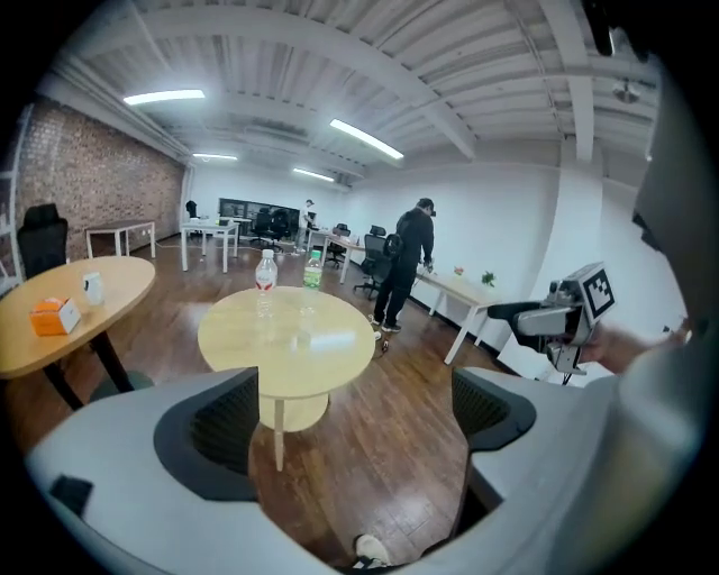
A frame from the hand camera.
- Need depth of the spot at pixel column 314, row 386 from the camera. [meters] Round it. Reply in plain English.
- Seen from the camera, the spot at pixel column 314, row 386 lies at a depth of 0.35 meters.
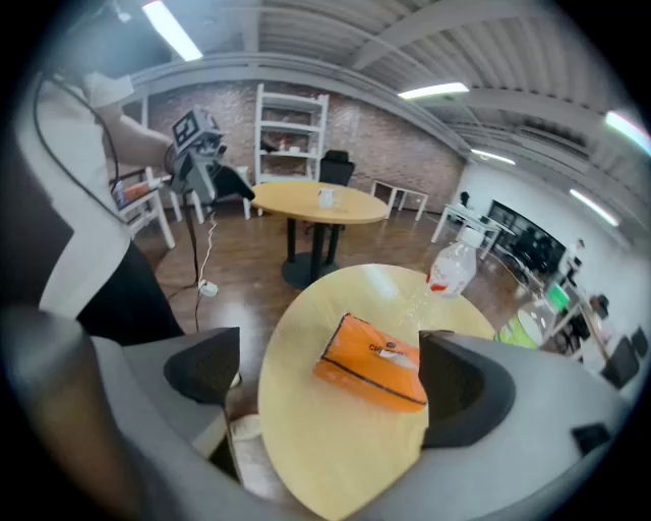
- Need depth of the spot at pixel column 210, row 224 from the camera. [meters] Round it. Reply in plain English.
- Seen from the camera, the spot at pixel column 210, row 224 lies at a depth of 1.80 meters.
